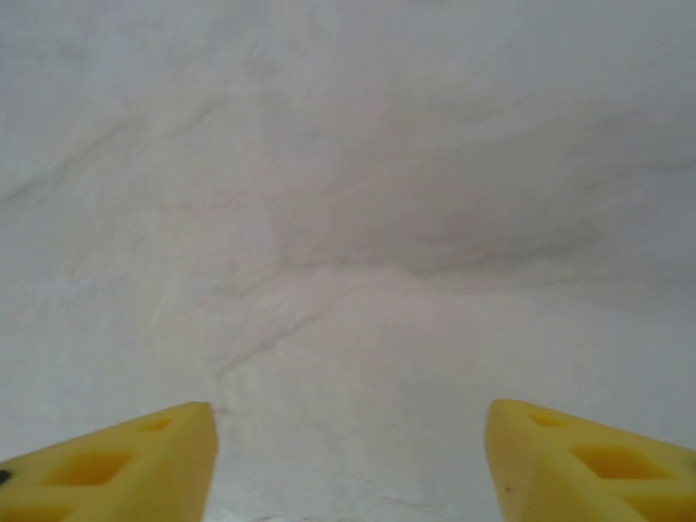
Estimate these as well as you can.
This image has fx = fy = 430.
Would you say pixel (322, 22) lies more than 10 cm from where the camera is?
yes

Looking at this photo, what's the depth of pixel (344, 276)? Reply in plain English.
It's 21.7 cm away.

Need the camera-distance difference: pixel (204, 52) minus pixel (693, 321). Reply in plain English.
Something like 8.6 cm.

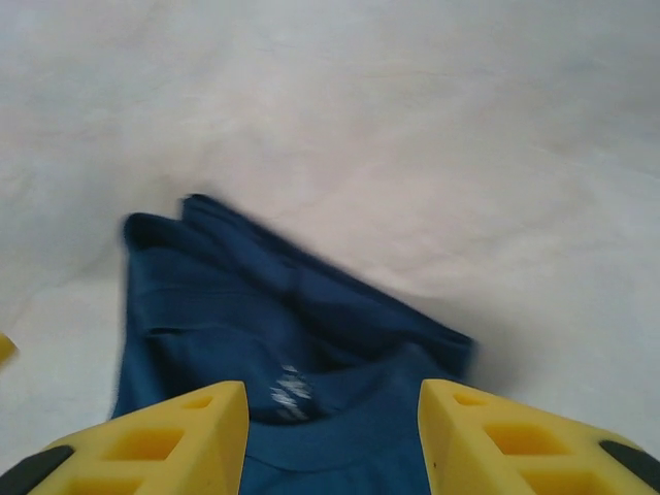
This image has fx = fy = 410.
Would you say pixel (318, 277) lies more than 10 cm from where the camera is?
yes

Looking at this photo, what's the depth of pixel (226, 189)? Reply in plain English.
It's 26.6 cm away.

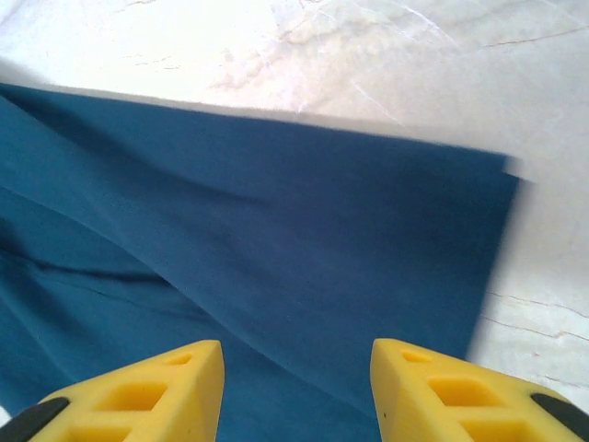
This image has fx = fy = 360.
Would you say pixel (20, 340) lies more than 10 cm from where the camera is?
yes

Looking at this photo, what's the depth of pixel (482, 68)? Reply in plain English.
It's 13.0 cm away.

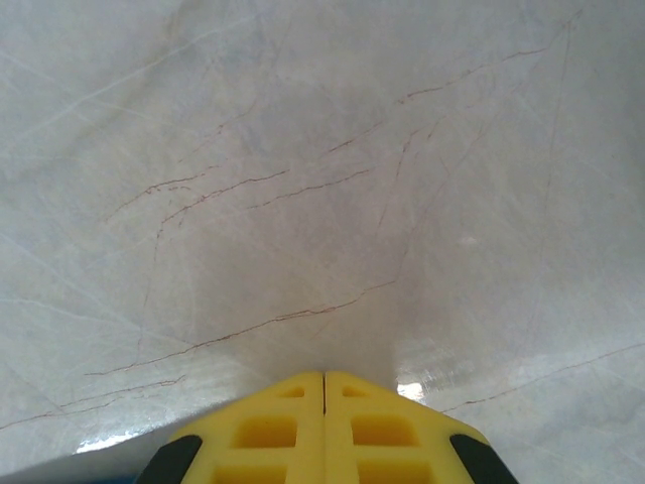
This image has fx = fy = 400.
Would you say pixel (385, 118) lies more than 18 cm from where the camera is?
no

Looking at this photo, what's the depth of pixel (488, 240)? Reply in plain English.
It's 8.6 cm away.

